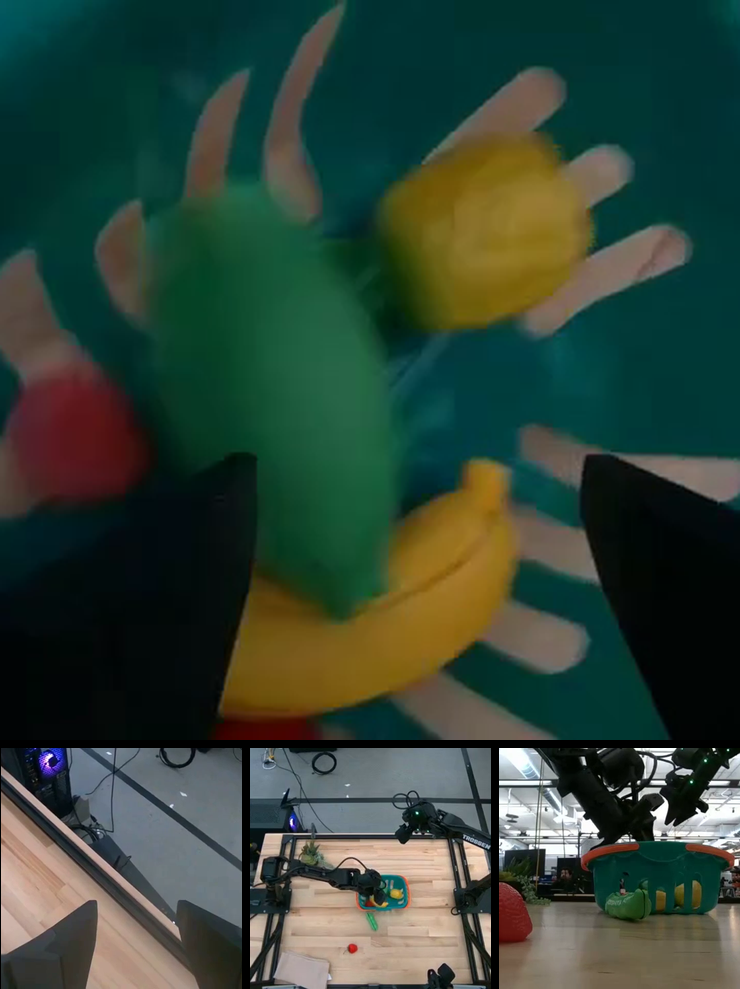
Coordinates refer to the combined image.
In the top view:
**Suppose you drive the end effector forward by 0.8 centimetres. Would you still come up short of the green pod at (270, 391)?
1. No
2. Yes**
2. Yes

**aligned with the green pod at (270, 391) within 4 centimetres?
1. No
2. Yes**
2. Yes

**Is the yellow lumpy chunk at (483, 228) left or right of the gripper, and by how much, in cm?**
Right by 1.8 centimetres

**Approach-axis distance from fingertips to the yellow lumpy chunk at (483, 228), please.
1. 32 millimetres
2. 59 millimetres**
2. 59 millimetres

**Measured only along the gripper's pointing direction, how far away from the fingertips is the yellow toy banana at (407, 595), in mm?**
13 millimetres

